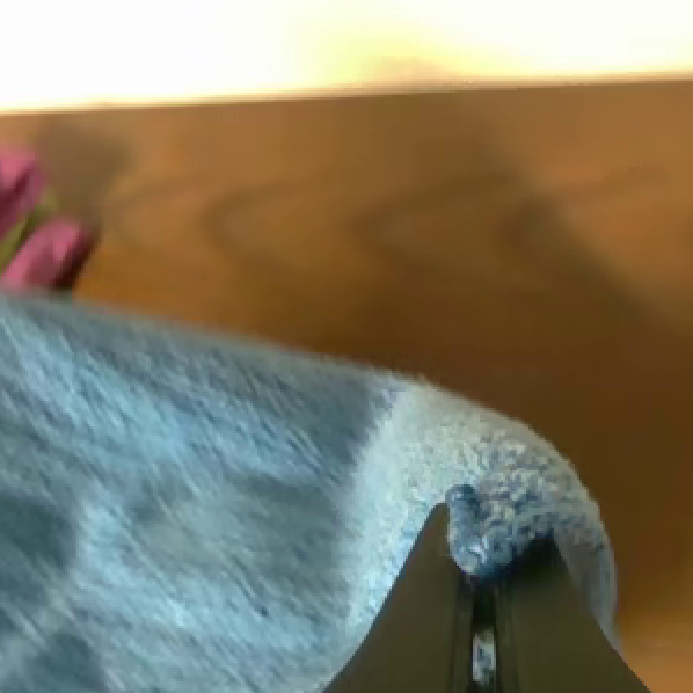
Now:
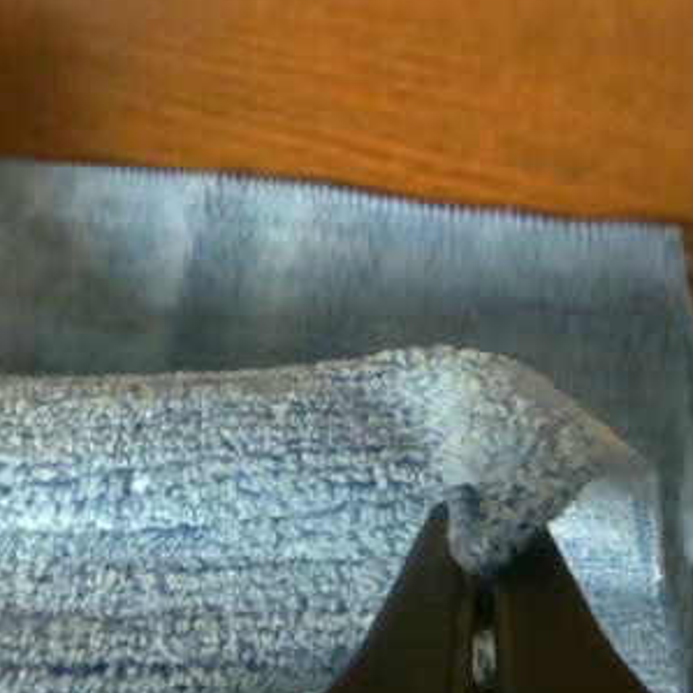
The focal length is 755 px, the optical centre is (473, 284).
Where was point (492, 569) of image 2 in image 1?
on the gripper
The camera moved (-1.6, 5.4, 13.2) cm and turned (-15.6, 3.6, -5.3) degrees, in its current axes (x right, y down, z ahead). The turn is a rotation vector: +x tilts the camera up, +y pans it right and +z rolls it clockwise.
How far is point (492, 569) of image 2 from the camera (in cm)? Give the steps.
Same point in image 1: it moves with the camera, so can't triangulate
Estimated depth ≈ 7.6 cm
